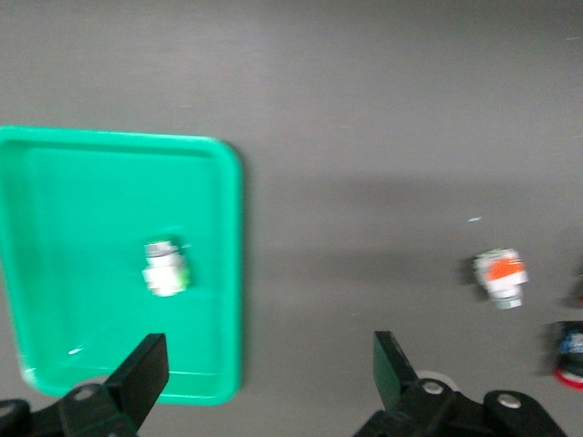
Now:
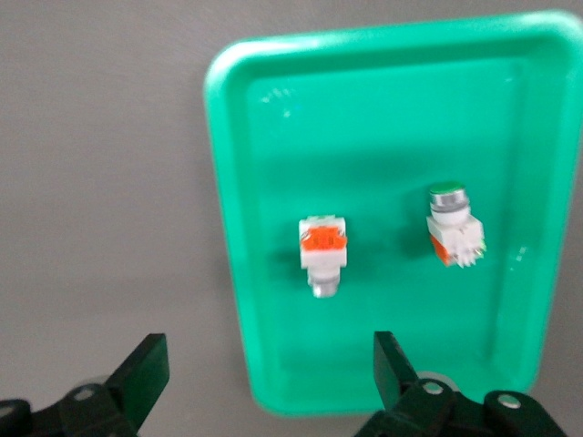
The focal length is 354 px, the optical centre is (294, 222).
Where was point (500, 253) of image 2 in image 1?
[216, 289]
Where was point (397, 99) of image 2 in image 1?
[128, 174]
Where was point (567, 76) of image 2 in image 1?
[222, 176]
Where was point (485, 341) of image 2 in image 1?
[213, 354]
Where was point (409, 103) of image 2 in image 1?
[137, 177]
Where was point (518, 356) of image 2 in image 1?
[225, 367]
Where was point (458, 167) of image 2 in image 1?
[176, 225]
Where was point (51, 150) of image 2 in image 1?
out of view
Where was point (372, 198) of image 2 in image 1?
[117, 238]
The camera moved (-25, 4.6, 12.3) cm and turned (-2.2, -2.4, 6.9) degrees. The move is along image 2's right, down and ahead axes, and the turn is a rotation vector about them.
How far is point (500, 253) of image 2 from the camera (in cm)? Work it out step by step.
Match in image 1: (216, 289)
Lens distortion: small
With the camera's turn undone = (216, 289) rotated by (2.2, 2.4, -6.9) degrees = (240, 282)
Disparity in x = 240 - 500 = -260 px
Pixels from centre = 240 - 294 = -54 px
Depth = (focal length * move right - pixels from centre * move ahead) / disparity = (354 * (-25) - (-54) * 12.3) / (-260) = (-8850 - (-664.2)) / (-260) = -8185.8 / (-260) = 31.5 cm
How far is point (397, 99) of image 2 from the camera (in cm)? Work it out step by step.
Match in image 1: (128, 174)
Lens distortion: small
With the camera's turn undone = (128, 174) rotated by (2.2, 2.4, -6.9) degrees = (140, 180)
Disparity in x = 140 - 397 = -257 px
Pixels from centre = 140 - 294 = -154 px
Depth = (focal length * move right - pixels from centre * move ahead) / disparity = (354 * (-25) - (-154) * 12.3) / (-257) = (-8850 - (-1894.2)) / (-257) = -6955.8 / (-257) = 27.1 cm
